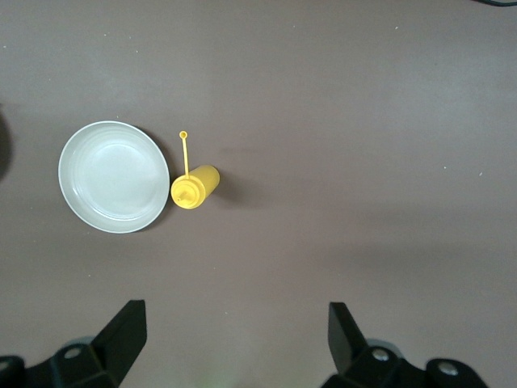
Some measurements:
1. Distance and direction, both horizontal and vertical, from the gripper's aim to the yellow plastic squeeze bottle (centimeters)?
Left: 7.8 centimeters / up: 3.8 centimeters
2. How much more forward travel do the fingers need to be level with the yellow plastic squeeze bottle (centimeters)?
Approx. 25.4 centimeters
